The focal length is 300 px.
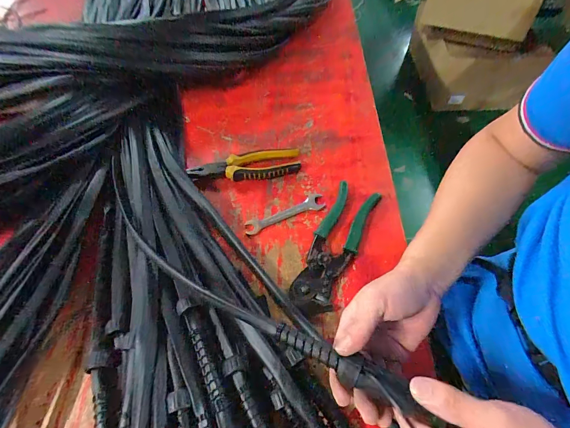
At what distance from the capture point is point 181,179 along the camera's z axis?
503mm

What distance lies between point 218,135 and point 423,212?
1.204m

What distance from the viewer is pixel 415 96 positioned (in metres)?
1.673

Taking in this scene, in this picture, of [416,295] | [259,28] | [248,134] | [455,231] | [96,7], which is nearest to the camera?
[416,295]

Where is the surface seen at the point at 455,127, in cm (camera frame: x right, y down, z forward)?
(93.5, -47.4, 166.3)

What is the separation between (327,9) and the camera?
832 millimetres

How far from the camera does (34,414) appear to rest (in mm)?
355

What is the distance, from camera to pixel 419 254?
338mm

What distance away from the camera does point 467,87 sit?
160.9 centimetres

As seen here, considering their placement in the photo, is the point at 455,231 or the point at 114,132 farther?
the point at 114,132

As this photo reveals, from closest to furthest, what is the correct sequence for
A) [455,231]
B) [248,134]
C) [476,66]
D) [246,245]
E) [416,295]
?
[416,295]
[455,231]
[246,245]
[248,134]
[476,66]

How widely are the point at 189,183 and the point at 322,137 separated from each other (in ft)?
0.851

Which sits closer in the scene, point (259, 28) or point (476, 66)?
point (259, 28)

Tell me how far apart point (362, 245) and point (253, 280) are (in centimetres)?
16.6

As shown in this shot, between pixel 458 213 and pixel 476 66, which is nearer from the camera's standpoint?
pixel 458 213

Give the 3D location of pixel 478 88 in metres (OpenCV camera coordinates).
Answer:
(1.003, -0.650, 1.571)

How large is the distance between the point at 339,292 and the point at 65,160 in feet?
1.617

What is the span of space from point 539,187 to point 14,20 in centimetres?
154.7

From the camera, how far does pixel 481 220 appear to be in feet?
1.182

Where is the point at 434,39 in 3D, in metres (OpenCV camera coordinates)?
(0.803, -0.936, 1.624)

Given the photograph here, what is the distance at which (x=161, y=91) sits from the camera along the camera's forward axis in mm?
618

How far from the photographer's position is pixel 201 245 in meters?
0.439

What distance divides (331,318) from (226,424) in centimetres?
16.7
